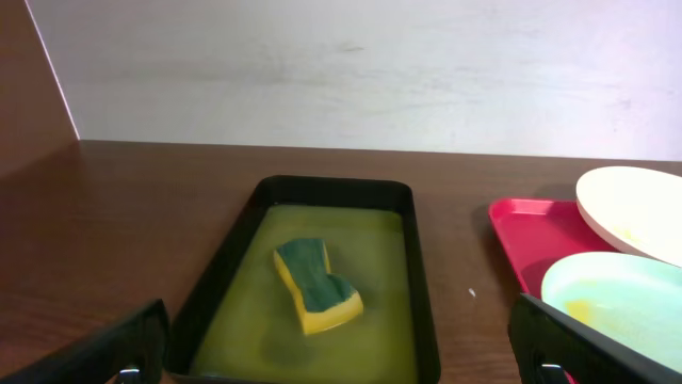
### Say how far the tool tip is from the green-and-yellow sponge @ (327, 302). Answer in centimetres. Answer in JSON.
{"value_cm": 20.1}

### is the plate @ (614, 289) left of the jaws
Answer in JSON.
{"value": false}

### Ignoring left-right and up-down, how far ahead of the fingers along the gripper's axis is the plate @ (614, 289) (centimetres)? Answer in JSON.
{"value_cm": 18.4}

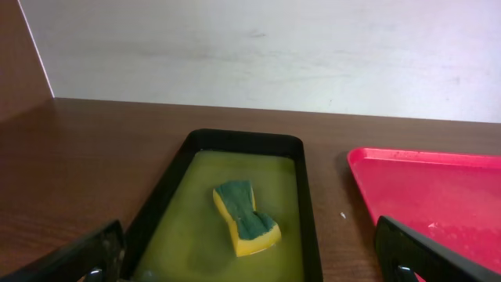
### Say how far the tool tip is from the sponge @ (254, 230). Answer in centimetres. Answer in JSON.
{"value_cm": 18.9}

